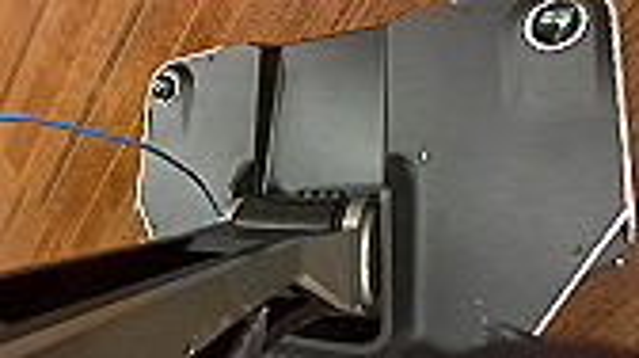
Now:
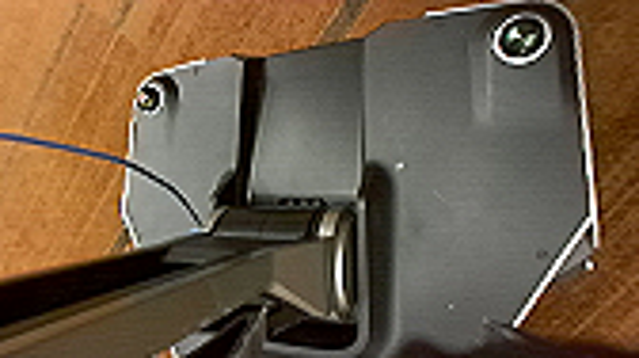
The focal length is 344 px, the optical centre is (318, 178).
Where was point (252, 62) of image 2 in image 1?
[270, 51]
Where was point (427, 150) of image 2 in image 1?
[453, 140]
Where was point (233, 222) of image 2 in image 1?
[253, 213]
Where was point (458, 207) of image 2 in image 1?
[485, 200]
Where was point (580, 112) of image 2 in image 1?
[617, 101]
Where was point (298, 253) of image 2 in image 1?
[325, 244]
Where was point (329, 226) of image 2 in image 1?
[352, 218]
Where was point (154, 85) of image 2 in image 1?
[169, 74]
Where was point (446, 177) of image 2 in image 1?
[473, 168]
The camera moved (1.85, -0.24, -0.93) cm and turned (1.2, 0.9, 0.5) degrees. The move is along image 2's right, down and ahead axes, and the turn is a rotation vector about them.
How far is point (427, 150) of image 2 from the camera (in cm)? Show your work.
Same point in image 1: (453, 140)
Lens distortion: small
Corrected for the turn = (453, 140) rotated by (-1.2, -0.9, -0.5) degrees = (446, 146)
Parallax in x = 446 - 427 = 19 px
Pixels from centre = 446 - 318 = 128 px
Depth = (focal length * move right - pixels from centre * move ahead) / parallax = (344 * 1.85 - 128 * (-0.93)) / 19 = (636.4 - (-119.04)) / 19 = 755.44 / 19 = 39.8 cm
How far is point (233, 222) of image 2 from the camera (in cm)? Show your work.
Same point in image 1: (253, 213)
Lens distortion: small
Corrected for the turn = (253, 213) rotated by (-1.2, -0.9, -0.5) degrees = (248, 221)
Parallax in x = 248 - 233 = 15 px
Pixels from centre = 248 - 318 = -70 px
Depth = (focal length * move right - pixels from centre * move ahead) / parallax = (344 * 1.85 - (-70) * (-0.93)) / 15 = (636.4 - 65.1) / 15 = 571.3 / 15 = 38.1 cm
